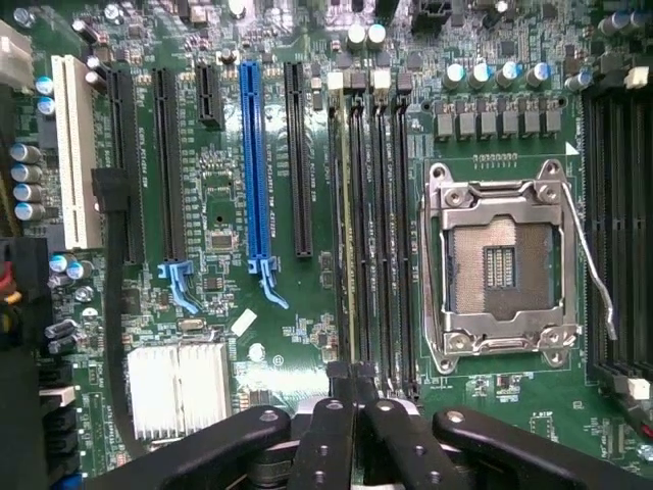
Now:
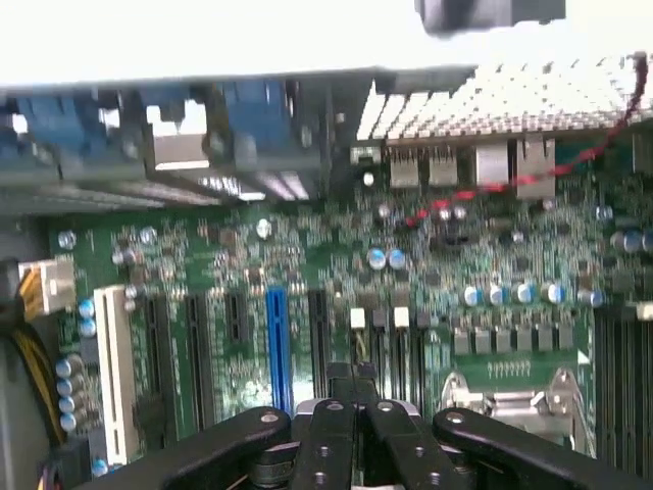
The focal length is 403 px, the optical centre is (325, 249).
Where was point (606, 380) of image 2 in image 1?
[595, 168]
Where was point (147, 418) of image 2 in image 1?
[108, 186]
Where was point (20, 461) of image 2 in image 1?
out of view
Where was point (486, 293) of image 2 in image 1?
[470, 76]
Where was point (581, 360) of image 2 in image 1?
[569, 152]
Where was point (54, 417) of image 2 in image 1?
[8, 205]
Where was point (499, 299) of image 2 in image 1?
[484, 75]
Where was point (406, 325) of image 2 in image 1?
[387, 88]
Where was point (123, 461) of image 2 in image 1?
[83, 247]
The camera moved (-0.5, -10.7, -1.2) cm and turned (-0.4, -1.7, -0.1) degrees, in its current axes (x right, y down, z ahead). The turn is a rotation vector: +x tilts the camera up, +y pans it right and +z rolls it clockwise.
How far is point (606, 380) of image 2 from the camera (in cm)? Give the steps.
Match in image 1: (595, 168)
Lens distortion: small
Without the rotation = (595, 168) rotated by (0.4, 1.7, 0.1) degrees = (613, 164)
Parallax in y = 164 - 380 = -216 px
Pixels from centre = 164 - 249 = -85 px
Depth = (focal length × move down - pixels from centre × move ahead) / parallax = (403 × (-10.7) - (-85) × (-1.2)) / (-216) = (-4312.1 - 102) / (-216) = -4414.1 / (-216) = 20.4 cm
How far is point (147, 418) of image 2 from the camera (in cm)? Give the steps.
Match in image 1: (108, 186)
Lens distortion: small
Without the rotation = (108, 186) rotated by (0.4, 1.7, 0.1) degrees = (123, 184)
Parallax in y = 184 - 418 = -234 px
Pixels from centre = 184 - 249 = -65 px
Depth = (focal length × move down - pixels from centre × move ahead) / parallax = (403 × (-10.7) - (-65) × (-1.2)) / (-234) = (-4312.1 - 78) / (-234) = -4390.1 / (-234) = 18.8 cm
